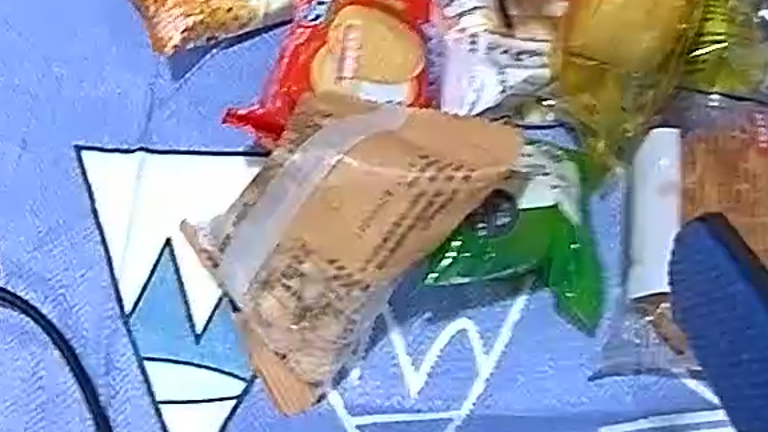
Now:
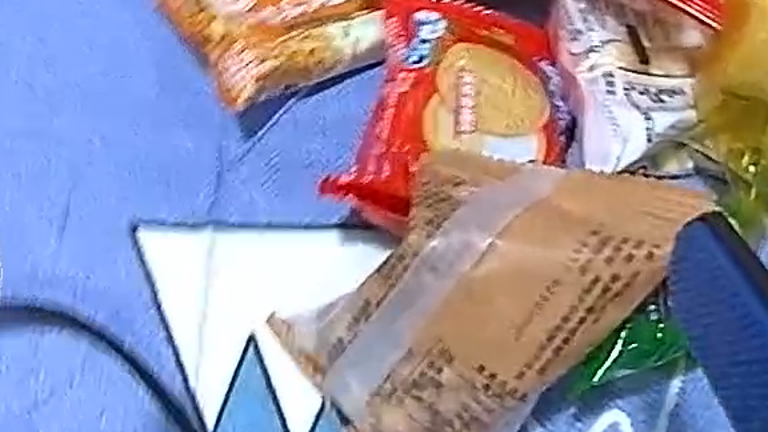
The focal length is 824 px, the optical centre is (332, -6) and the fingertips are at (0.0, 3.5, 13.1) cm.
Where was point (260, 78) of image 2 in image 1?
[186, 30]
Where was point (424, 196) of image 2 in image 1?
[295, 123]
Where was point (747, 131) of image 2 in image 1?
[595, 89]
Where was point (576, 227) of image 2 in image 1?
[411, 151]
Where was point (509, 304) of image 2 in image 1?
[353, 209]
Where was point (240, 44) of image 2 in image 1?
[171, 2]
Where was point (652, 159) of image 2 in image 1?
[514, 109]
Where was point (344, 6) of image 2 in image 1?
out of view
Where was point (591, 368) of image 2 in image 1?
[426, 270]
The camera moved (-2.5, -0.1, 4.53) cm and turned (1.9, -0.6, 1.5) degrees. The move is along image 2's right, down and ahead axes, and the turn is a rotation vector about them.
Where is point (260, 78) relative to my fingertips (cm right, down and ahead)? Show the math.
Same point in image 1: (186, 30)
Lens distortion: small
With the camera's turn undone = (186, 30) rotated by (-1.9, 0.6, -1.5) degrees = (196, 61)
Disparity in x = 196 - 260 = -64 px
Pixels from centre = 196 - 332 = -136 px
Depth = (focal length * move right - pixels from centre * move ahead) / disparity = (824 * (-2.5) - (-136) * 4.53) / (-64) = (-2060 - (-616.08)) / (-64) = -1443.92 / (-64) = 22.6 cm
Right of the camera = (x - centre x) * depth / focal length = (260 - 332) * 22.6 / 824 = -2.0 cm
Down from the camera = (y - centre y) * depth / focal length = (78 - (-6)) * 22.6 / 824 = 2.3 cm
Offset = (right, down, depth) - fingertips = (-2.0, 2.3, 22.6) - (0.0, 3.5, 13.1) = (-2.0, -1.2, 9.5) cm
If I closed now, would that point be between the fingertips? no
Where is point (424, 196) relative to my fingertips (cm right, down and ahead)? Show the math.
Same point in image 1: (295, 123)
Lens distortion: small
With the camera's turn undone = (295, 123) rotated by (-1.9, 0.6, -1.5) degrees = (307, 152)
Disparity in x = 307 - 424 = -117 px
Pixels from centre = 307 - 332 = -25 px
Depth = (focal length * move right - pixels from centre * move ahead) / disparity = (824 * (-2.5) - (-25) * 4.53) / (-117) = (-2060 - (-113.25)) / (-117) = -1946.75 / (-117) = 16.6 cm
Right of the camera = (x - centre x) * depth / focal length = (424 - 332) * 16.6 / 824 = 1.9 cm
Down from the camera = (y - centre y) * depth / focal length = (196 - (-6)) * 16.6 / 824 = 4.1 cm
Offset = (right, down, depth) - fingertips = (1.9, 4.1, 16.6) - (0.0, 3.5, 13.1) = (1.9, 0.6, 3.5) cm
If I closed now, would that point be between the fingertips? no
